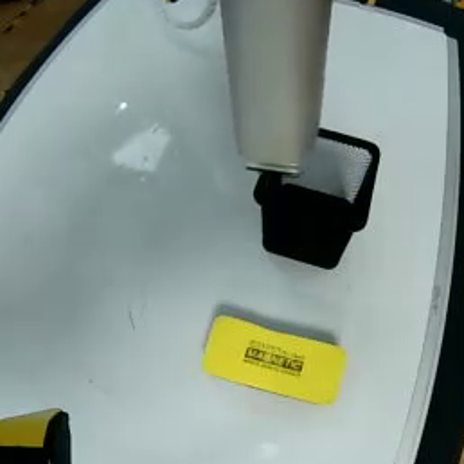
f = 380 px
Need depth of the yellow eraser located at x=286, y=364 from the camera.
Looks like 0.285 meters.
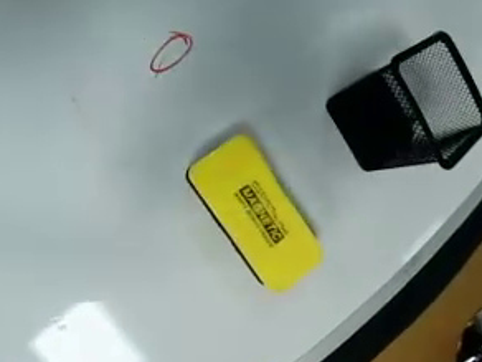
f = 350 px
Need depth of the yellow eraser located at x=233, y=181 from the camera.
Looks like 0.234 meters.
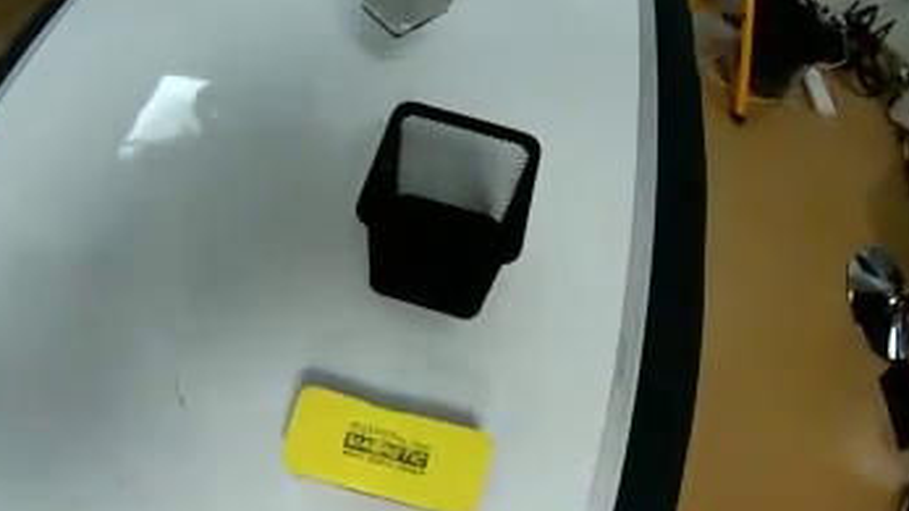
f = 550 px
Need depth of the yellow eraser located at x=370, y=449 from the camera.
Looks like 0.287 meters.
